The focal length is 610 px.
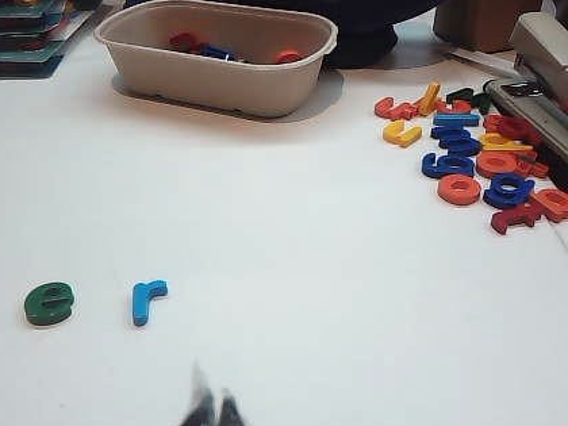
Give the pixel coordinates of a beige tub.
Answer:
(215, 57)

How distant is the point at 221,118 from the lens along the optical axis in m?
0.457

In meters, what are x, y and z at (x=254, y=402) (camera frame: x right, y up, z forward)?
(-0.012, -0.078, 0.260)

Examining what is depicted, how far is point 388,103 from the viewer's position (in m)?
0.466

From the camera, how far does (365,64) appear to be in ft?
1.735

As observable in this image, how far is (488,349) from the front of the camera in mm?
281

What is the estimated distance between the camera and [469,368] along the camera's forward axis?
0.897 ft

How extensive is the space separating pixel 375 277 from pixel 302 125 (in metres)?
0.165

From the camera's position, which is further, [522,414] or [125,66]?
[125,66]

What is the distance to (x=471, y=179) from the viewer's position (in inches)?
14.95

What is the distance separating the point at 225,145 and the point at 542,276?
0.714 feet

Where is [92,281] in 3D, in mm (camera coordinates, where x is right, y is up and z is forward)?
(-98, -35, 318)

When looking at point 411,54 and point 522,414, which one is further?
point 411,54

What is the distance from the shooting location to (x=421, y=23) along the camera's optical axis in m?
0.612

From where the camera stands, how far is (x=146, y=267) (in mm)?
327

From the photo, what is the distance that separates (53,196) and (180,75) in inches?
5.23

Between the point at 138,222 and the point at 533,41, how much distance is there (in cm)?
29.1

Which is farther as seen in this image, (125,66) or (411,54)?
(411,54)
